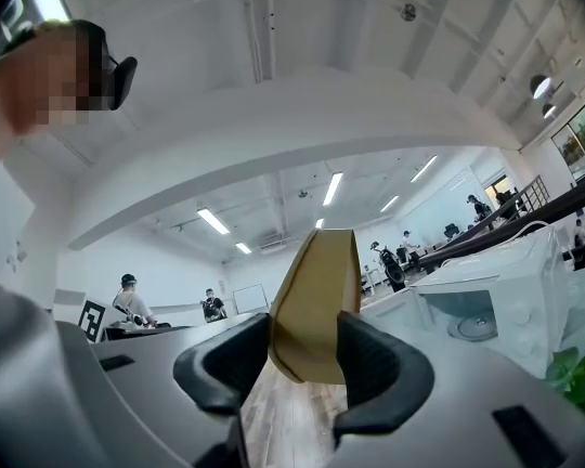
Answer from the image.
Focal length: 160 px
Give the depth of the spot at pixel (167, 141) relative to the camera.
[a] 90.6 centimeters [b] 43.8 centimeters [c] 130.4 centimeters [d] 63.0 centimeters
c
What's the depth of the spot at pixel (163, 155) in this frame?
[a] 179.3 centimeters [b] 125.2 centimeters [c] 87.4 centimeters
b
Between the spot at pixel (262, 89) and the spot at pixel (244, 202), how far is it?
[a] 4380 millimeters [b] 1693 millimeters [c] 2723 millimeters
c
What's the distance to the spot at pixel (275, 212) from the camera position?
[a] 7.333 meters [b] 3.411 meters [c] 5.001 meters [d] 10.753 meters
c
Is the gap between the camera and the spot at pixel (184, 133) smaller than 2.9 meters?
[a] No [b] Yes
b
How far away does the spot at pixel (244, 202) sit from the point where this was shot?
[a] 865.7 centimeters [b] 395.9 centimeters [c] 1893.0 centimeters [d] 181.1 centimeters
b
